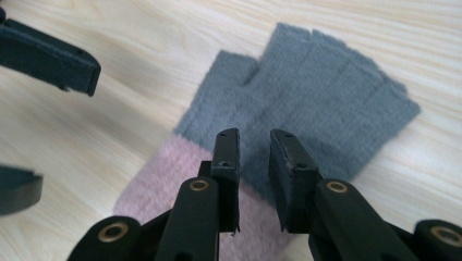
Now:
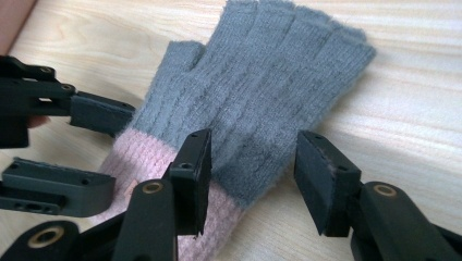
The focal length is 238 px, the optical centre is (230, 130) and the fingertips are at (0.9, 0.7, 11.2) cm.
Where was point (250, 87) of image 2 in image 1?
[304, 119]
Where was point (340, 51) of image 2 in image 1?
[389, 102]
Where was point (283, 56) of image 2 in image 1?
[336, 95]
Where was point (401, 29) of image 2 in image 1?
[434, 91]
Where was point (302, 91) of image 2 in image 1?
[353, 133]
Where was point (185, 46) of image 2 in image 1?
[240, 59]
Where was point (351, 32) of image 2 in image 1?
[396, 85]
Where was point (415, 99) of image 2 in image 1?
[440, 156]
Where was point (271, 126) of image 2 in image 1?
[326, 162]
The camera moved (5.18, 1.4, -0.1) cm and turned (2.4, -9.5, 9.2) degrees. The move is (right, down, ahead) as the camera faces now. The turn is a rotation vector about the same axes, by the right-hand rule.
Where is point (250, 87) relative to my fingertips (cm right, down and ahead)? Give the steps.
Match in image 1: (304, 119)
Lens distortion: small
Without the rotation = (304, 119) rotated by (-2.4, 9.5, -9.2) degrees = (348, 113)
Shift in x = 348 - 250 = 98 px
Pixels from centre = 348 - 230 = 118 px
Depth = (focal length · move right - pixels from centre · move ahead) / shift = (238 · 5.18 - 118 · (-0.1)) / 98 = (1232.84 - (-11.8)) / 98 = 1244.64 / 98 = 12.7 cm
Right of the camera = (x - centre x) · depth / focal length = (250 - 230) · 12.7 / 238 = 1.1 cm
Down from the camera = (y - centre y) · depth / focal length = (87 - 130) · 12.7 / 238 = -2.3 cm
Offset = (right, down, depth) - fingertips = (1.1, -2.3, 12.7) - (0.9, 0.7, 11.2) = (0.2, -3.0, 1.5) cm
Between the fingers? no
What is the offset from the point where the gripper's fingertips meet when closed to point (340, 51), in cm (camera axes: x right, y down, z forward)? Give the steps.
Match in image 1: (389, 102)
Lens distortion: small
Without the rotation = (389, 102) rotated by (-2.4, 9.5, -9.2) degrees = (445, 77)
Shift in x = 445 - 340 = 105 px
Pixels from centre = 445 - 230 = 215 px
Depth = (focal length · move right - pixels from centre · move ahead) / shift = (238 · 5.18 - 215 · (-0.1)) / 105 = (1232.84 - (-21.5)) / 105 = 1254.34 / 105 = 11.9 cm
Right of the camera = (x - centre x) · depth / focal length = (340 - 230) · 11.9 / 238 = 5.5 cm
Down from the camera = (y - centre y) · depth / focal length = (51 - 130) · 11.9 / 238 = -4.0 cm
Offset = (right, down, depth) - fingertips = (5.5, -4.0, 11.9) - (0.9, 0.7, 11.2) = (4.6, -4.7, 0.7) cm
Between the fingers? no
